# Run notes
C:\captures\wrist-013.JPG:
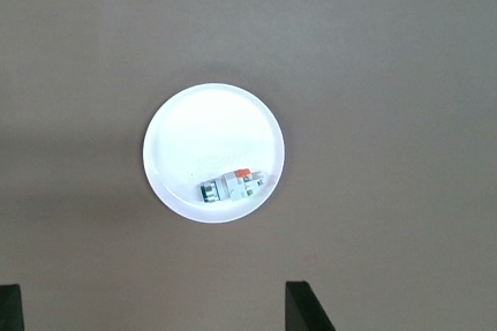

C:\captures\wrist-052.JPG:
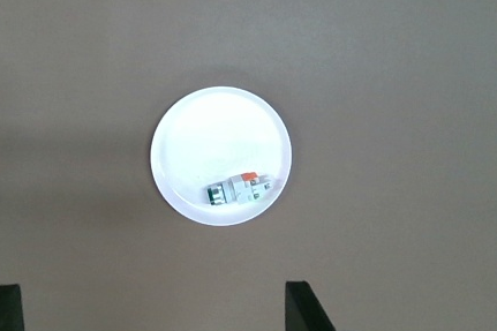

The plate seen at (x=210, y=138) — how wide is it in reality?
18.6 cm
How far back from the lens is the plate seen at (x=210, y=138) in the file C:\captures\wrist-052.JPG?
59.6 cm
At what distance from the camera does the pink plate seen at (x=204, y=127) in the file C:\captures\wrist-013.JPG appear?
59.4 cm
